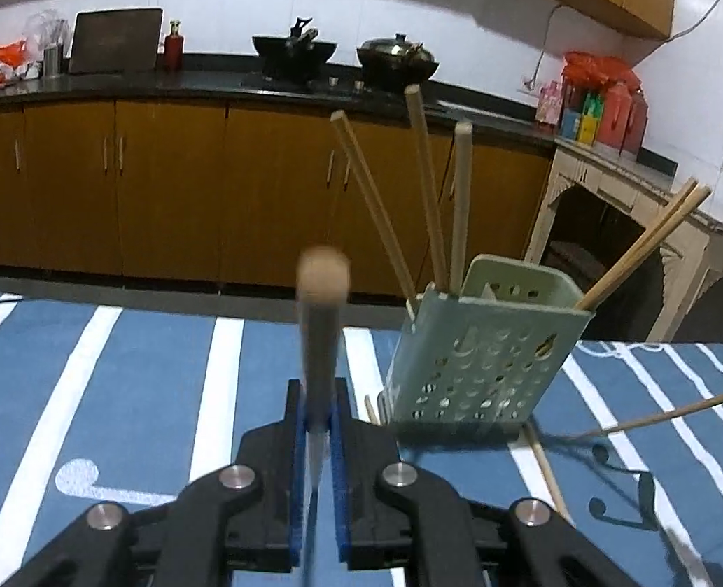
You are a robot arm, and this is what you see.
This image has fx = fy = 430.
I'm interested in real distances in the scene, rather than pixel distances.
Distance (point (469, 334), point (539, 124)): 2.0m.
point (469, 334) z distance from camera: 0.3m.
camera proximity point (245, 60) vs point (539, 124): Point (245, 60).
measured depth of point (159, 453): 0.3m.
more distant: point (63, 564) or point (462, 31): Point (462, 31).
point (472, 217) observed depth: 1.6m.
